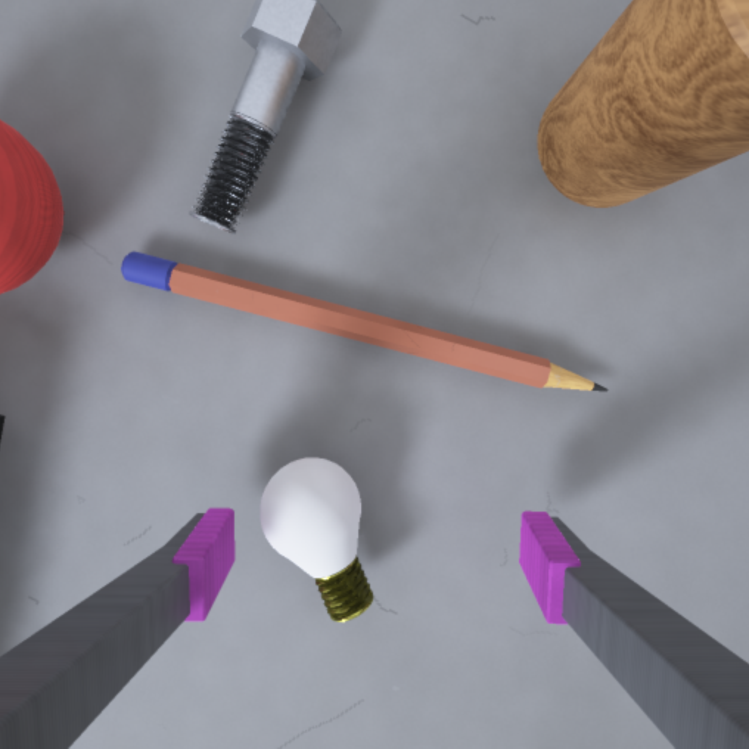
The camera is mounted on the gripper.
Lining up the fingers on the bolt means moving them 25 mm to the left and 103 mm up.
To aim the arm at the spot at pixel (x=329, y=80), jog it 12 mm to the left and 111 mm up.
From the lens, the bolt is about 125 mm away.
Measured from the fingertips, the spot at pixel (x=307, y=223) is 80 mm away.
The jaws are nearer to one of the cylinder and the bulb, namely the bulb.
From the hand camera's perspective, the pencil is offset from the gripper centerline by 50 mm up.
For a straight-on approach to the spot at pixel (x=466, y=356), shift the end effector 22 mm to the right and 42 mm up.
